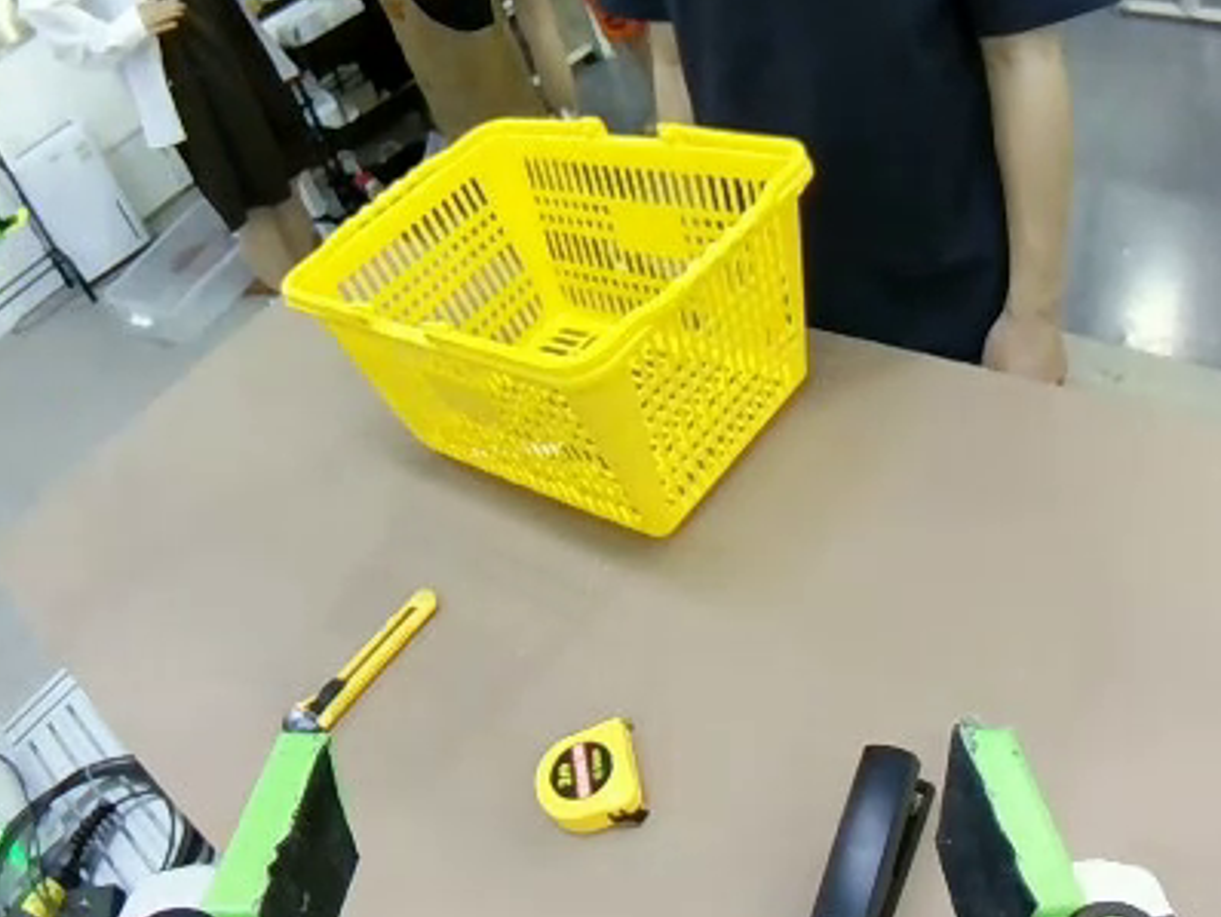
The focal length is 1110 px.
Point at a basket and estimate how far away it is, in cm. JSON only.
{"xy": [566, 295], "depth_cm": 99.5}
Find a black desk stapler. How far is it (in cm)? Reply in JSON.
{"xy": [888, 801], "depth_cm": 51.0}
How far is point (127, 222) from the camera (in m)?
3.857
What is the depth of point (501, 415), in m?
0.747
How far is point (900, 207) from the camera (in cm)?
89.7
